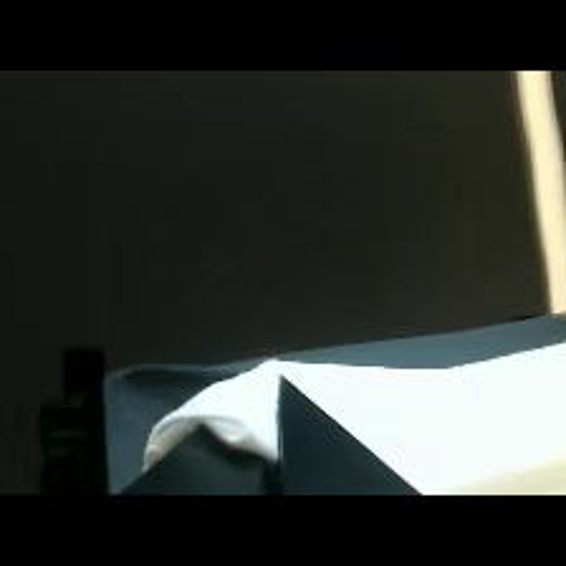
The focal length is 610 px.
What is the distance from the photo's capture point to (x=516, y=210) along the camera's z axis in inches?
17.01

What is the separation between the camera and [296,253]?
389 millimetres

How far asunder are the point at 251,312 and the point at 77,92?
0.557ft

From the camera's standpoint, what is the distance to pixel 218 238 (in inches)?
14.86

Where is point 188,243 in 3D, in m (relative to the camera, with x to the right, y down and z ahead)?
(-0.046, -0.030, 0.372)

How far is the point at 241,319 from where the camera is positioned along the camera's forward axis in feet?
1.226

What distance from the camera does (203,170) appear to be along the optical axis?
1.247 feet

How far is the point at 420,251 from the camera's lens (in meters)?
0.410

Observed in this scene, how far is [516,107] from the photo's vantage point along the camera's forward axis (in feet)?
1.449

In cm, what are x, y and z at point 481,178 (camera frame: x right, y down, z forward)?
(15.3, -8.1, 42.8)

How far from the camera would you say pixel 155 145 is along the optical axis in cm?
37.4

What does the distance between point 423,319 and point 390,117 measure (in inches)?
5.51

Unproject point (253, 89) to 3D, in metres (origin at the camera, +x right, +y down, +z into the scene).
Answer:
(-0.007, -0.132, 0.393)

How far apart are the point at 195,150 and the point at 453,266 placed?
189 mm

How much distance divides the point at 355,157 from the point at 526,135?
13.7 cm

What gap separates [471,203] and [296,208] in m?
0.128

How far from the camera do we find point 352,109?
409 millimetres

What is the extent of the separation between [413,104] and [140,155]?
19.1 cm
